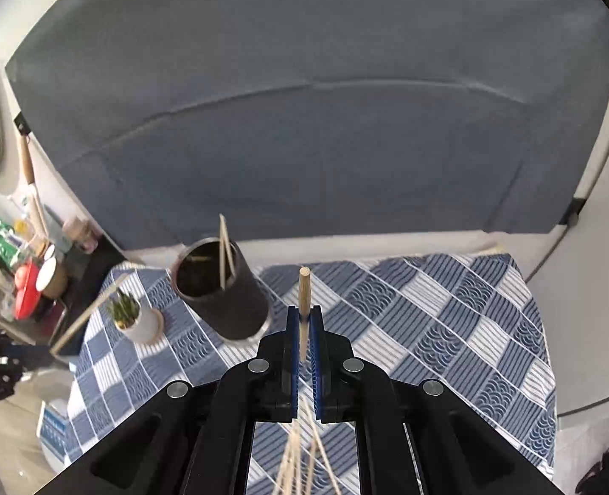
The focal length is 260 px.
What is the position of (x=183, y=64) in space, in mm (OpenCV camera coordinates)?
(-157, -242, 252)

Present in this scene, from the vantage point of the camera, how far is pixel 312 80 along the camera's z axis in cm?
28.1

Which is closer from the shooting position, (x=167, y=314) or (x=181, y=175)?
(x=181, y=175)

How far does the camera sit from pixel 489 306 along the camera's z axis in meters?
0.388

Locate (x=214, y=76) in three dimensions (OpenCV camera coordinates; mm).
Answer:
(-115, -223, 272)

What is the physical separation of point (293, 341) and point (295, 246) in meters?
0.445

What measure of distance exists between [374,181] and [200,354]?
16.64 inches

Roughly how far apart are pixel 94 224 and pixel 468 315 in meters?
0.879

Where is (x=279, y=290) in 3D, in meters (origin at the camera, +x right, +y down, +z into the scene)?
(-0.047, 0.080, 0.477)

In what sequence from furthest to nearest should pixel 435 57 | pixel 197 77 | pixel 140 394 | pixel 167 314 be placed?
pixel 167 314 → pixel 140 394 → pixel 197 77 → pixel 435 57

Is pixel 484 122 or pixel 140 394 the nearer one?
pixel 484 122

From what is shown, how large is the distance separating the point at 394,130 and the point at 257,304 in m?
0.326

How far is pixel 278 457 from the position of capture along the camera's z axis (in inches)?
11.62

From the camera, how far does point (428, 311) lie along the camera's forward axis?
1.342 ft

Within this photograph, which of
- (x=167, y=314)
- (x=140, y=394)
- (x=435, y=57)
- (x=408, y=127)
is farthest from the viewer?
(x=167, y=314)

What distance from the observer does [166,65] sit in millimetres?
250

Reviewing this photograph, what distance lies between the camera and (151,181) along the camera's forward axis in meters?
0.414

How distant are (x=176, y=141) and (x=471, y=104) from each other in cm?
44.6

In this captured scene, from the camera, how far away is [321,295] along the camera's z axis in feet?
1.512

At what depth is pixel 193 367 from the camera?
15.66 inches

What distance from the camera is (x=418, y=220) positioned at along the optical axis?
47.4 centimetres

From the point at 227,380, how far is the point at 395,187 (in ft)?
1.360
